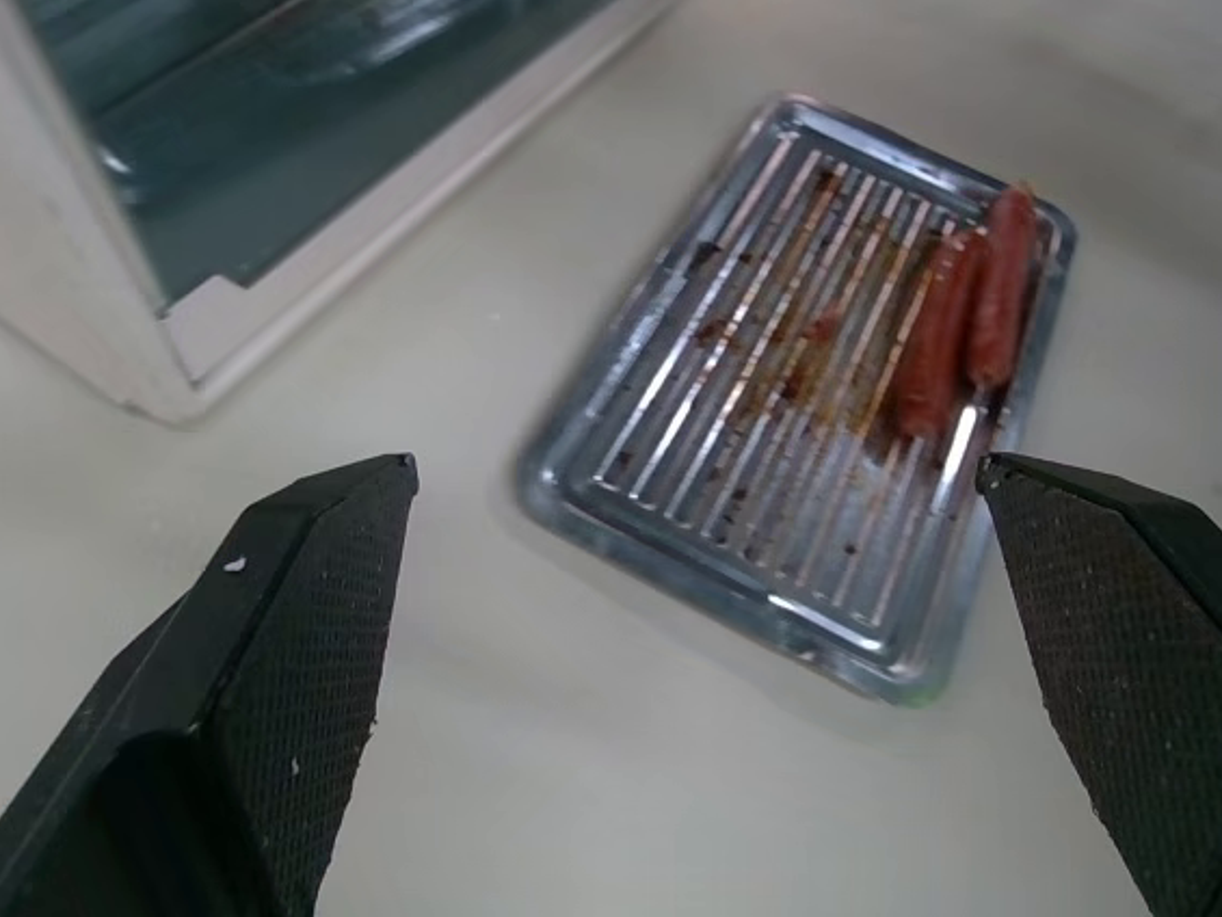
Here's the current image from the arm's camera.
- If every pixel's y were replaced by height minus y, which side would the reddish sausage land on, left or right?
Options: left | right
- right
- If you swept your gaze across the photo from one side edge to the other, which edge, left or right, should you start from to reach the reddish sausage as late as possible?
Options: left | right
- left
